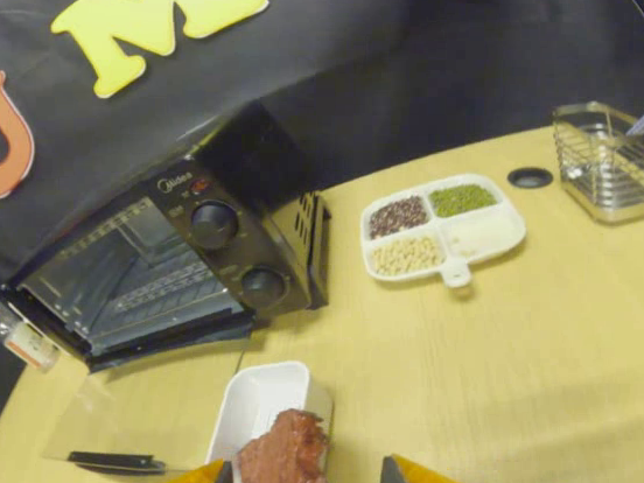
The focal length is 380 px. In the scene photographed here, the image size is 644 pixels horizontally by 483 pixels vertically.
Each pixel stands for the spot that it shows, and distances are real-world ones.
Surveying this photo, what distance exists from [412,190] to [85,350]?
1.538ft

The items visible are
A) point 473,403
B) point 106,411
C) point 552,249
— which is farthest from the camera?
point 106,411

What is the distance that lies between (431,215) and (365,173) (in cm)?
29.3

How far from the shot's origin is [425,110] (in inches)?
23.33

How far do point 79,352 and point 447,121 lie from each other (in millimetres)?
692

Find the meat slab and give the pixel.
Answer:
(284, 467)

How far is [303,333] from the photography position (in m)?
0.330

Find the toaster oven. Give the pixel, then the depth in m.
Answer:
(170, 259), 0.503 m

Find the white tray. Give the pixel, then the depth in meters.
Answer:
(256, 418), 0.243 meters

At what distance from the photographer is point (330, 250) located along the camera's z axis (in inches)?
16.45

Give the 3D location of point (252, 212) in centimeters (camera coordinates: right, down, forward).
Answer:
(-5.0, -2.5, 27.5)

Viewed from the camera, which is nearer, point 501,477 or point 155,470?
point 501,477

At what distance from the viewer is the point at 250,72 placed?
1.839ft

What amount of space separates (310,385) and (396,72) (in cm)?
56.3

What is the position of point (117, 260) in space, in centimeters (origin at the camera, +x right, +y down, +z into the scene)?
(-30.9, 2.0, 51.2)

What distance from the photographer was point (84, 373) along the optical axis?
1.478 feet

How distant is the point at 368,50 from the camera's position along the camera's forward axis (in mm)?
535

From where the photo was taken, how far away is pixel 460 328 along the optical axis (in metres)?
0.268

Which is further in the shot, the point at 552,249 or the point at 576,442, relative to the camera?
the point at 552,249

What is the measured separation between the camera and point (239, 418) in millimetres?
234
